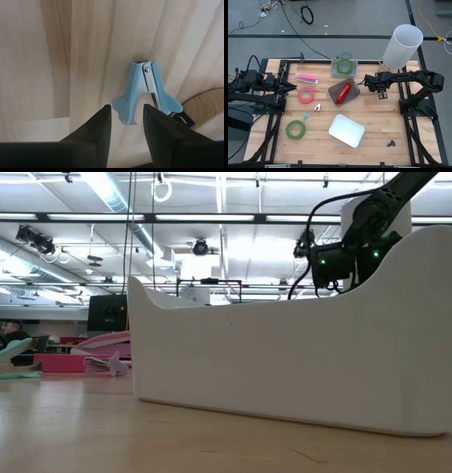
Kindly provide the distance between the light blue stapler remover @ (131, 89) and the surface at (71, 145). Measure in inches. 3.3 in
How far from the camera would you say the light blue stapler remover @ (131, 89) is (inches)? 4.5 in
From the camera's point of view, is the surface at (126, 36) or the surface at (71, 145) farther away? the surface at (126, 36)
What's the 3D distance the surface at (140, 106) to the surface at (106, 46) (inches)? 2.9 in
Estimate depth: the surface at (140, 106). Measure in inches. 6.0 in
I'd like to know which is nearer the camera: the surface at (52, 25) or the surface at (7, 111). the surface at (52, 25)
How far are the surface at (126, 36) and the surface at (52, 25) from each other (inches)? 2.0 in
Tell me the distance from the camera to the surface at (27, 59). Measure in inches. 3.9 in
